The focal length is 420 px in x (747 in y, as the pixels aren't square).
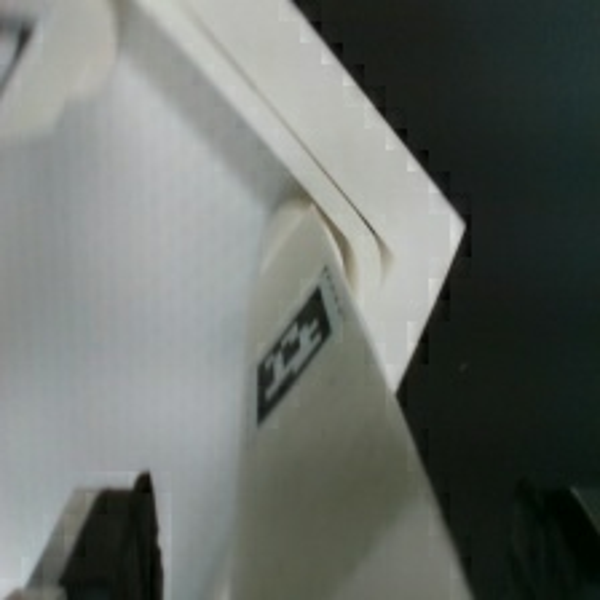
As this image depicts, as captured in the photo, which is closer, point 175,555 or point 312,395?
point 312,395

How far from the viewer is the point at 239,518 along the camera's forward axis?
85mm

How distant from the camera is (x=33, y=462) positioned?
0.19 meters

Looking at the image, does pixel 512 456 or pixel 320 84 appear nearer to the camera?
pixel 320 84

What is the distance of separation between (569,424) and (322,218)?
0.500ft

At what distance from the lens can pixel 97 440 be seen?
0.20 meters

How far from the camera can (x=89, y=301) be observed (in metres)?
0.18

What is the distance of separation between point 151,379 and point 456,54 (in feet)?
0.52

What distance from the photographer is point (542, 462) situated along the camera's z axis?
22.2cm

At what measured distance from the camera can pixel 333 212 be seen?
0.16 m

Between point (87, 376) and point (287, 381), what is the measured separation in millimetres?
129

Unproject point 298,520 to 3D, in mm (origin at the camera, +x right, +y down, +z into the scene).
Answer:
(-1, 22, 72)

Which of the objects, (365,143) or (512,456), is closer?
(365,143)

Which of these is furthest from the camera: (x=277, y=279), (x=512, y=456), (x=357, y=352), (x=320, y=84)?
(x=512, y=456)

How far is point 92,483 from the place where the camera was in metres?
0.20

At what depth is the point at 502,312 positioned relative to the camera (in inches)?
8.12

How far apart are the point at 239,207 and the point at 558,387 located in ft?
0.55

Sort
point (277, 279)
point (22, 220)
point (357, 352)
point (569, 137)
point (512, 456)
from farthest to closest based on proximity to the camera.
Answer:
point (512, 456) → point (569, 137) → point (22, 220) → point (277, 279) → point (357, 352)

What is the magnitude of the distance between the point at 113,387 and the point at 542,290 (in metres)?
0.20

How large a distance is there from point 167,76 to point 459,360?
0.15m

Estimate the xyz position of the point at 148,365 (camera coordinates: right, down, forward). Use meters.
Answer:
(-0.070, 0.018, 0.191)

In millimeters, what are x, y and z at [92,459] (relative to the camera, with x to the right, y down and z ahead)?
(-98, 43, 196)

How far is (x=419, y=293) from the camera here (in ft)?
0.56
